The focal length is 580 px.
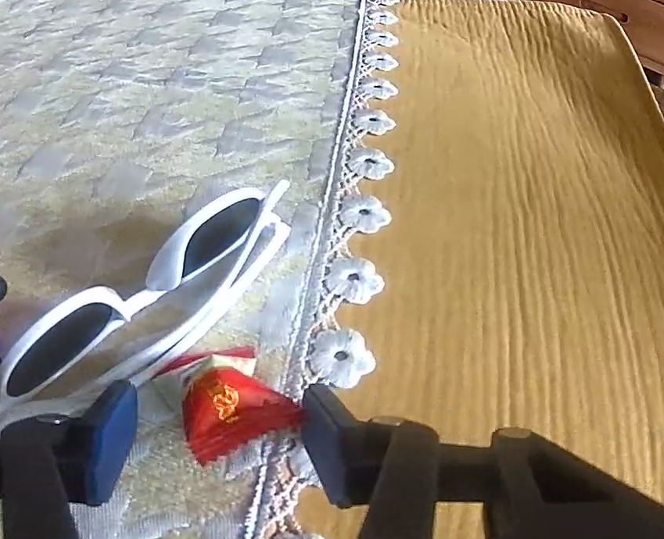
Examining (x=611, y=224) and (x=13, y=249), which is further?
(x=611, y=224)

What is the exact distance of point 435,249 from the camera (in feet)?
0.74

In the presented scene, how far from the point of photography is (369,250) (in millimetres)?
221

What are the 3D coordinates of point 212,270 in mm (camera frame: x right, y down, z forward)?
(-38, 0, 183)

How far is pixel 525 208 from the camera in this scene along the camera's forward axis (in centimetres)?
24.8

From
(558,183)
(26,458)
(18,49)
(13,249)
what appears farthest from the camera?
(18,49)

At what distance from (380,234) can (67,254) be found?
0.399 feet

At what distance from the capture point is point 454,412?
0.580 ft

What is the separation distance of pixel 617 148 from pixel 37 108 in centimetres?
31.6

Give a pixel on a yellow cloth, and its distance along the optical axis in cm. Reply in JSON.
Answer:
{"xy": [507, 211], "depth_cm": 24.5}

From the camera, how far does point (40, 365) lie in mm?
137

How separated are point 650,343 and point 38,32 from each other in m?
0.40

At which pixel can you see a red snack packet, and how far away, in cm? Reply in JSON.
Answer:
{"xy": [229, 410], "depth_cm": 12.5}

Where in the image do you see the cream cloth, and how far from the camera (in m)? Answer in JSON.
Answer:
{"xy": [77, 101], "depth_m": 0.280}

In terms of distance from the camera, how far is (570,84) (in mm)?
332

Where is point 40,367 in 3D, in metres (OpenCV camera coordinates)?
(-0.075, 0.026, 0.138)

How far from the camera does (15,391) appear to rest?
0.431 ft

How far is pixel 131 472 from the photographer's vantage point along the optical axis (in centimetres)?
15.1

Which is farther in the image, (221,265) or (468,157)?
(468,157)

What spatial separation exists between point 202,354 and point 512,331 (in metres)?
0.11

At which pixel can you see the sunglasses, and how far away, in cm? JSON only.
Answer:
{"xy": [169, 287], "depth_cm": 17.6}
